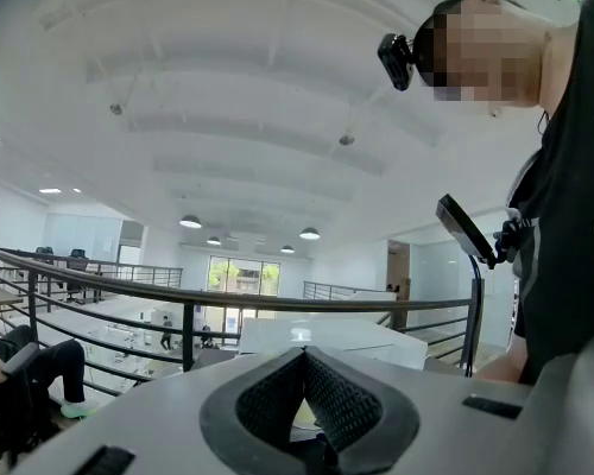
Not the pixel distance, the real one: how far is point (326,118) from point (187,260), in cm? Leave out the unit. 583
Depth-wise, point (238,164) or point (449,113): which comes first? point (449,113)
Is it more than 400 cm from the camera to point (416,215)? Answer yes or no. no
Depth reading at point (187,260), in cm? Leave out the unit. 565
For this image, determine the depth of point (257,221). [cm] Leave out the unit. 615
